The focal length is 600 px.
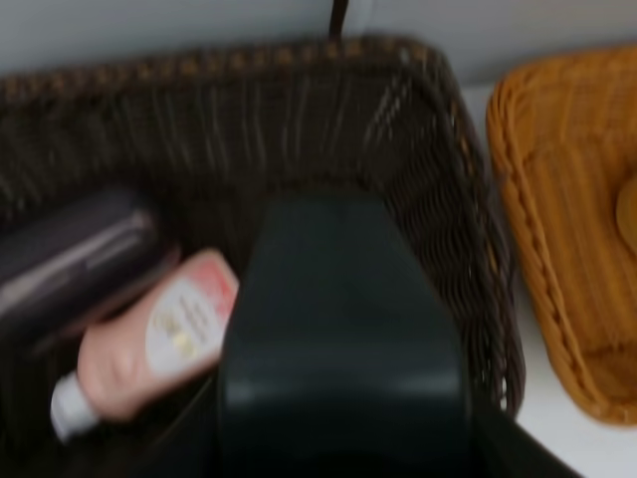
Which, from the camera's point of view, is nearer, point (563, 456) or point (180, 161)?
point (180, 161)

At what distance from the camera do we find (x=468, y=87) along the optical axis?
393 millimetres

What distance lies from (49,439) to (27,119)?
0.160 metres

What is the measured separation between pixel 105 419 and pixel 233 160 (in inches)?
6.13

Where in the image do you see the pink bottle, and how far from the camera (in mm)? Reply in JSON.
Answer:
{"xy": [150, 344], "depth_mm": 315}

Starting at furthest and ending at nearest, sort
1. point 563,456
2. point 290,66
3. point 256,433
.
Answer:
1. point 563,456
2. point 290,66
3. point 256,433

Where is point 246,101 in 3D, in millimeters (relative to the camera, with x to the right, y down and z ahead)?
(-37, -70, 314)

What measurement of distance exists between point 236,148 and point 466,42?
14.2cm

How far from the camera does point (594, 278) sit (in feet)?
1.226

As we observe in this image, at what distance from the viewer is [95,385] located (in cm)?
31.0

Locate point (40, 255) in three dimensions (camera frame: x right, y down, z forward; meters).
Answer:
(-0.135, 0.010, 0.296)

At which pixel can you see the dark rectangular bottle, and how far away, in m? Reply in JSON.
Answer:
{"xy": [70, 264], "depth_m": 0.299}

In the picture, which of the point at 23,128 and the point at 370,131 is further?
the point at 370,131

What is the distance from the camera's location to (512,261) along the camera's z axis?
0.947 feet

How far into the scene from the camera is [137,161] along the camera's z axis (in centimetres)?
33.8

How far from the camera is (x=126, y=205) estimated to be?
0.308 metres

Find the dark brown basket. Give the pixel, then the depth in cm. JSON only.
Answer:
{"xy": [438, 198], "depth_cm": 31.8}

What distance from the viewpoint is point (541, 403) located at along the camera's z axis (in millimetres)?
377

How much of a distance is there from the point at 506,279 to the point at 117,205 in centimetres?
19.4

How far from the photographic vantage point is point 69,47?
1.074ft
